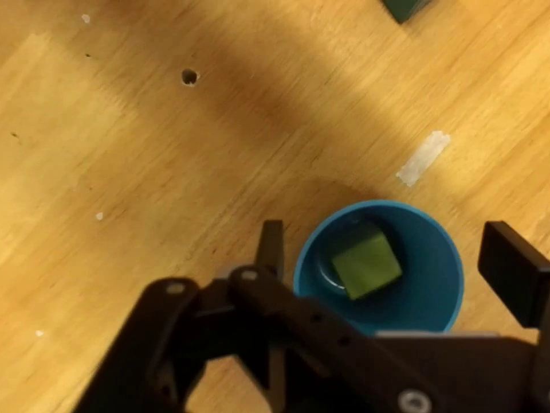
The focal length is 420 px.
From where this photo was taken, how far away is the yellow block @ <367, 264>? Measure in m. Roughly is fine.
roughly 0.23 m

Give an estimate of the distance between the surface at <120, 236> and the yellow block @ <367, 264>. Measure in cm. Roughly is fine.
roughly 15 cm

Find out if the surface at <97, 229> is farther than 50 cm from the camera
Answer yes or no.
no

